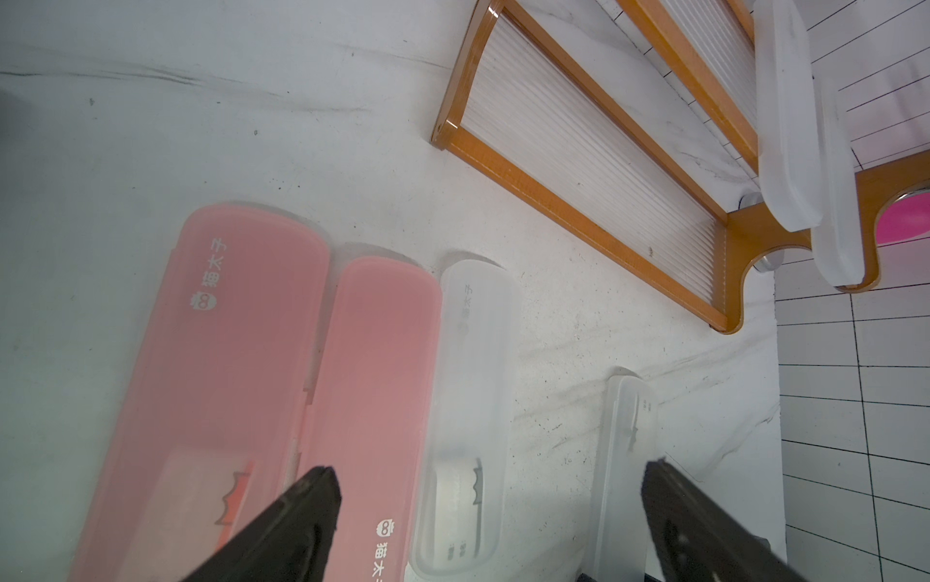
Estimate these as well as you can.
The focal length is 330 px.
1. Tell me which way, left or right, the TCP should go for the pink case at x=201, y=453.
Left.
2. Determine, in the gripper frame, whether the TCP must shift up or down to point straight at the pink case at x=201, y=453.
Down.
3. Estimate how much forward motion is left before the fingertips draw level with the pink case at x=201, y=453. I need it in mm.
58 millimeters.
